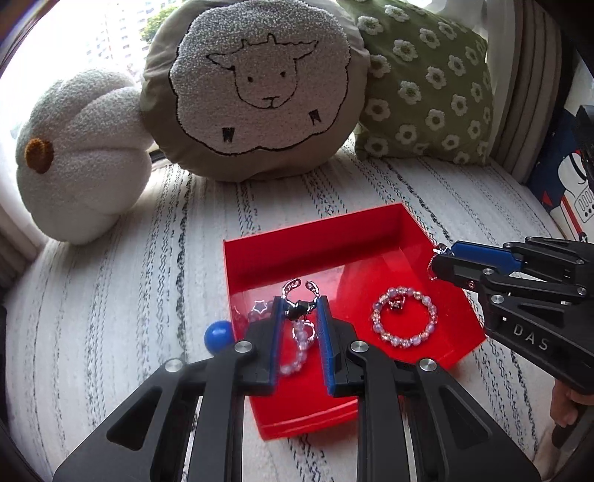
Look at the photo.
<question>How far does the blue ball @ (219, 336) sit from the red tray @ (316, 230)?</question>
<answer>13.8 cm</answer>
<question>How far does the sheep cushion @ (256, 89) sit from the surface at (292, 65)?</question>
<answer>5.7 cm</answer>
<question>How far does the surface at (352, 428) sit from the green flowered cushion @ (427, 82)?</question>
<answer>51.0 cm</answer>
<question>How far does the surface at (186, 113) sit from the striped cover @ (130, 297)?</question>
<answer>25.2 cm</answer>
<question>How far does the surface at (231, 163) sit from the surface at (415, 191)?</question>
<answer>29.7 cm</answer>
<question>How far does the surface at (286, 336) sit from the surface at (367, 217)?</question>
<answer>15.1 cm</answer>
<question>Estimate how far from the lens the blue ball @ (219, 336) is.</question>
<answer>16.5 cm</answer>
